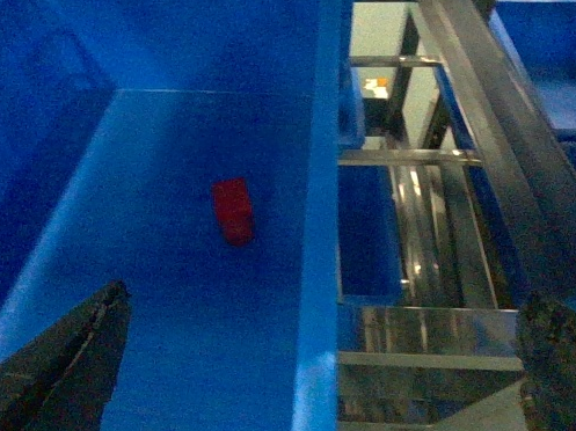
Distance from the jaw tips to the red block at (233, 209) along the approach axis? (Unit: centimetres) Looks like 25.8 cm.
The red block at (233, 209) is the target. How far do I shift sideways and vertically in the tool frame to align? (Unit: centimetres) Move the gripper 5.3 cm to the left and 13.9 cm down.
